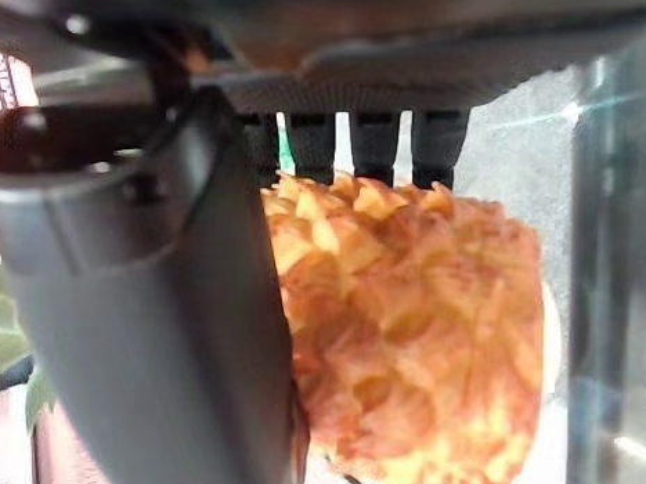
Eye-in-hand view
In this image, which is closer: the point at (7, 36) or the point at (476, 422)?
point at (7, 36)
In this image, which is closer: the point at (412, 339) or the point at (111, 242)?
point at (111, 242)
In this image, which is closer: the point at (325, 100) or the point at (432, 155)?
point at (325, 100)
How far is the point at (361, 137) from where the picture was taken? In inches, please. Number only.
5.0
